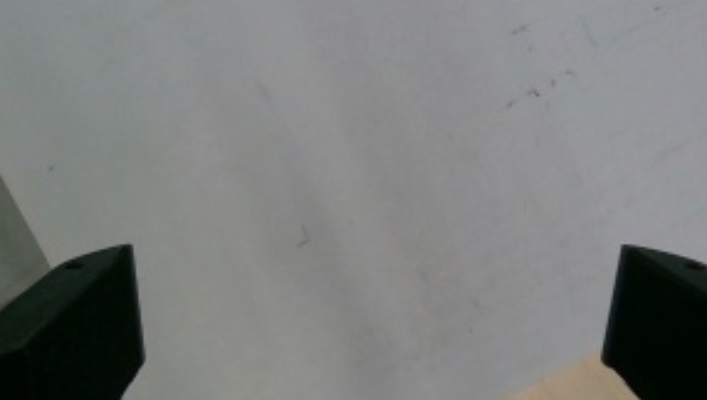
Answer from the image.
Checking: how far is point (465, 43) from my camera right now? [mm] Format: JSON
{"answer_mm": 237}
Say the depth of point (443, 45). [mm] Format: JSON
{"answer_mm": 236}
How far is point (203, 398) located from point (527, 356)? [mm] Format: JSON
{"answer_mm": 144}
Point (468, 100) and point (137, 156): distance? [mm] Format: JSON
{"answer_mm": 142}
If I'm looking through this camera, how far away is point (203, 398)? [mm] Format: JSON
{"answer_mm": 224}
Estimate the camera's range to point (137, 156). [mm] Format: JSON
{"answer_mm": 221}
